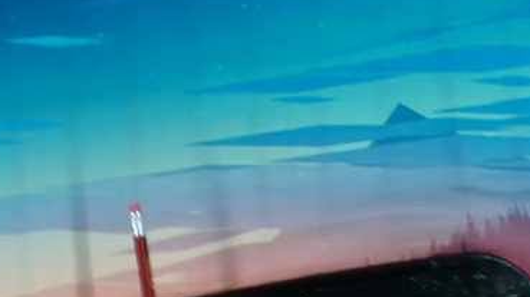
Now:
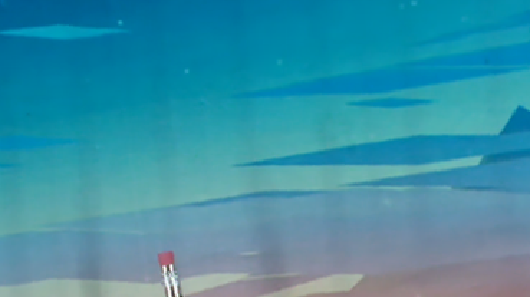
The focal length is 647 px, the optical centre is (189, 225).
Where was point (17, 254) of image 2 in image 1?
[20, 211]
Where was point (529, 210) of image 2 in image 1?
[405, 181]
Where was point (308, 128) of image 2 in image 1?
[242, 118]
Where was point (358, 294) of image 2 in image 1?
[277, 244]
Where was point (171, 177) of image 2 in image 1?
[138, 153]
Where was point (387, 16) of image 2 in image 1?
[302, 34]
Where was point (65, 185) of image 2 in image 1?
[57, 159]
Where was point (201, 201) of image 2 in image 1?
[161, 172]
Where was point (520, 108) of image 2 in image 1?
[400, 105]
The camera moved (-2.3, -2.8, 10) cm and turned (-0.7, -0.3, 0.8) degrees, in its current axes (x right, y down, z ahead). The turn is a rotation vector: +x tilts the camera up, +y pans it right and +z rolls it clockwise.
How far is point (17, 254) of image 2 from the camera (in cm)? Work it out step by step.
In image 1: (20, 211)
Lens distortion: small
Corrected for the turn = (20, 211) rotated by (0.7, 0.3, -0.8) degrees = (23, 205)
Disparity in y = 205 − 254 = -49 px
Pixels from centre = 205 − 225 = -20 px
Depth = (focal length × move down − pixels from centre × move ahead) ÷ disparity = (647 × (-2.8) − (-20) × 10) ÷ (-49) = (-1811.6 − (-200)) ÷ (-49) = -1611.6 ÷ (-49) = 32.9 cm
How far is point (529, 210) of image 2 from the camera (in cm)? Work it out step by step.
In image 1: (405, 181)
Lens distortion: small
Corrected for the turn = (405, 181) rotated by (0.7, 0.3, -0.8) degrees = (408, 170)
Disparity in x = 408 − 529 = -121 px
Pixels from centre = 408 − 189 = 219 px
Depth = (focal length × move right − pixels from centre × move ahead) ÷ disparity = (647 × (-2.3) − 219 × 10) ÷ (-121) = (-1488.1 − 2190) ÷ (-121) = -3678.1 ÷ (-121) = 30.4 cm
